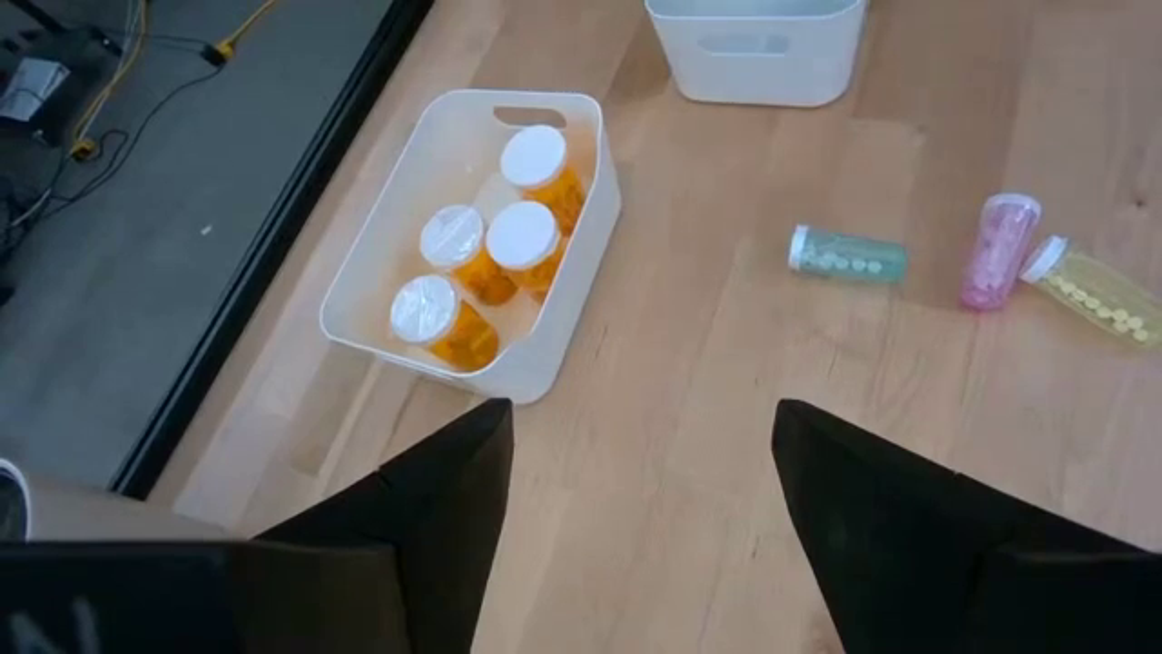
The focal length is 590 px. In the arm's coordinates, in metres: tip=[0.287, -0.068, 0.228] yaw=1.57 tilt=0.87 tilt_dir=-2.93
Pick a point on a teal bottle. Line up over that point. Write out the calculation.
Teal bottle: at (832, 255)
Going straight down, the gripper lands at: (719, 575)
Offset right in the image: about 0.089 m
Offset up in the image: about 0.174 m
Image right, in the arm's axes = (cos(yaw), sin(yaw)) = (cos(1.57), sin(1.57)) = (0.001, 1.000)
Image up, in the arm's axes = (-sin(yaw), cos(yaw)) = (-1.000, 0.001)
Move = offset right * image right + offset up * image up = 0.089 * (0.001, 1.000) + 0.174 * (-1.000, 0.001) = (-0.174, 0.089) m
New position = tip + move = (0.287, -0.068) + (-0.174, 0.089) = (0.113, 0.021) m
Length of the move = sqrt((-0.174)^2 + 0.089^2) = 0.195 m
Lined up already (within 0.02 m)? 0.195 >= 0.02, so no
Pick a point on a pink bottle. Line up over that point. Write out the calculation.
Pink bottle: at (1010, 217)
Going straight down, the gripper lands at: (719, 575)
Offset right in the image: about 0.182 m
Offset up in the image: about 0.174 m
Image right, in the arm's axes = (cos(yaw), sin(yaw)) = (cos(1.57), sin(1.57)) = (0.001, 1.000)
Image up, in the arm's axes = (-sin(yaw), cos(yaw)) = (-1.000, 0.001)
Move = offset right * image right + offset up * image up = 0.182 * (0.001, 1.000) + 0.174 * (-1.000, 0.001) = (-0.174, 0.182) m
New position = tip + move = (0.287, -0.068) + (-0.174, 0.182) = (0.113, 0.114) m
Length of the move = sqrt((-0.174)^2 + 0.182^2) = 0.252 m
Lined up already (within 0.02 m)? 0.252 >= 0.02, so no
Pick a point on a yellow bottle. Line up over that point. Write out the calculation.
Yellow bottle: at (538, 171)
Going straight down, the gripper lands at: (719, 575)
Offset right in the image: about -0.083 m
Offset up in the image: about 0.236 m
Image right, in the arm's axes = (cos(yaw), sin(yaw)) = (cos(1.57), sin(1.57)) = (0.001, 1.000)
Image up, in the arm's axes = (-sin(yaw), cos(yaw)) = (-1.000, 0.001)
Move = offset right * image right + offset up * image up = -0.083 * (0.001, 1.000) + 0.236 * (-1.000, 0.001) = (-0.236, -0.083) m
New position = tip + move = (0.287, -0.068) + (-0.236, -0.083) = (0.051, -0.151) m
Length of the move = sqrt((-0.236)^2 + (-0.083)^2) = 0.250 m
Lined up already (within 0.02 m)? 0.250 >= 0.02, so no
